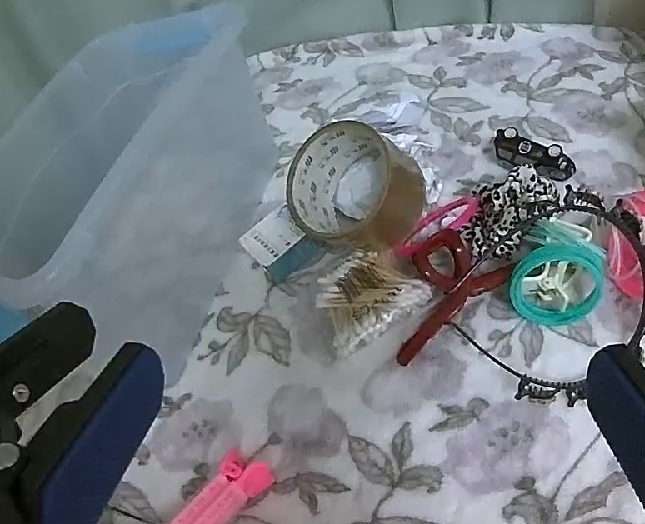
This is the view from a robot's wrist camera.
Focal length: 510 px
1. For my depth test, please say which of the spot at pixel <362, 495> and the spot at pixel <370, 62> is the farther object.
spot at pixel <370, 62>
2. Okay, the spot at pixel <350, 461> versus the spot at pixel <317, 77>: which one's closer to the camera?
spot at pixel <350, 461>
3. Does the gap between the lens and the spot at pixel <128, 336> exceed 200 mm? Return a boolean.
True
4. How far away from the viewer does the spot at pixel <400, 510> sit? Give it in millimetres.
282
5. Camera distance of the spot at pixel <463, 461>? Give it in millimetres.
289
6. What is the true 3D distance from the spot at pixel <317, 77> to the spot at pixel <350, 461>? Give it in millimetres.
442
